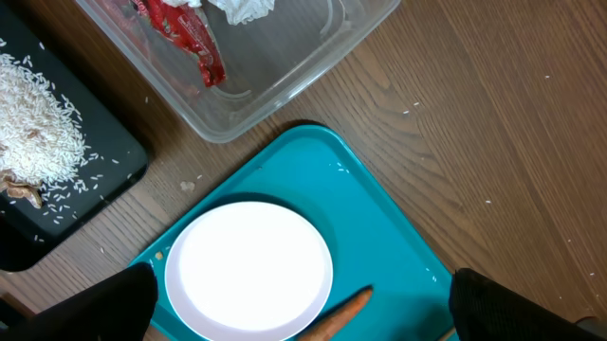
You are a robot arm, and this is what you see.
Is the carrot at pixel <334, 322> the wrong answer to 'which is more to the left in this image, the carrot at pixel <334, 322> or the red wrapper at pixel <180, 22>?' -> yes
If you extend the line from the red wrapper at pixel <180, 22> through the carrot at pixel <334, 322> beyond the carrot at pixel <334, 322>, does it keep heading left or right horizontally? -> right
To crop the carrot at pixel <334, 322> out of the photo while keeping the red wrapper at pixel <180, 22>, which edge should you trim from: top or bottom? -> bottom
